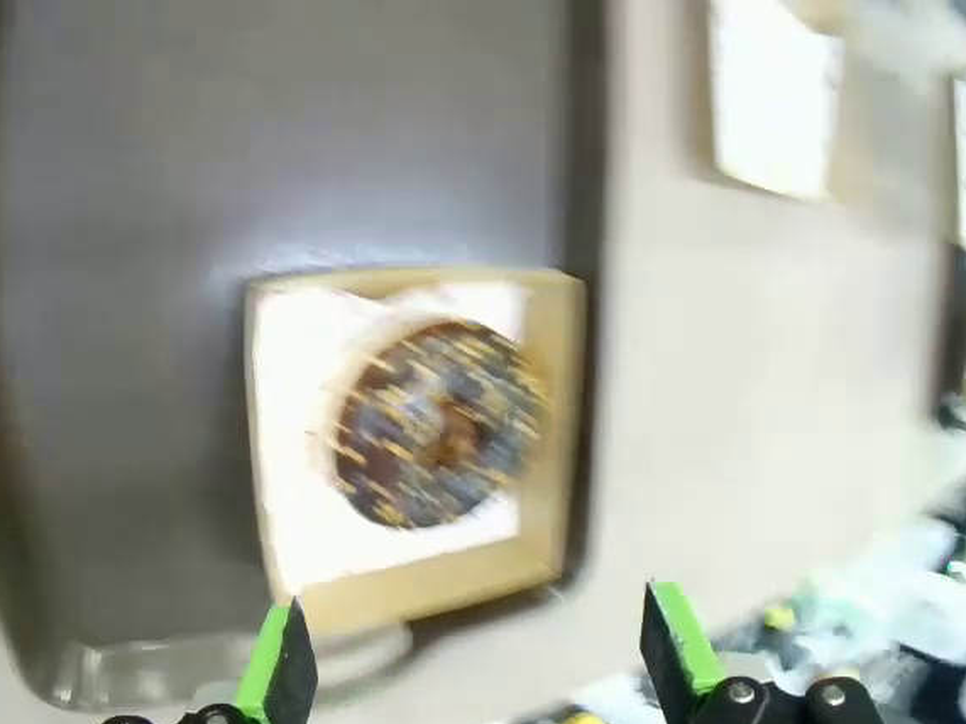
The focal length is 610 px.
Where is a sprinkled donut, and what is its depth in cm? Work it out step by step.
Location: (439, 425)
Opposite edges: (344, 493), (524, 358)
Apparent span = sqrt((524 - 344)^2 + (493 - 358)^2) = 225 px
Physical span ≈ 9.1 cm
Depth = focal length * physical span / apparent span = 610 * 9.1 / 225 = 24.7 cm
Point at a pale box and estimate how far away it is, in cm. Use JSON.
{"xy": [773, 93], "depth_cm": 33.3}
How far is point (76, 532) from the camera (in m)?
0.214
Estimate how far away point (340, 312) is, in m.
0.221
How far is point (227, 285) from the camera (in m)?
0.224
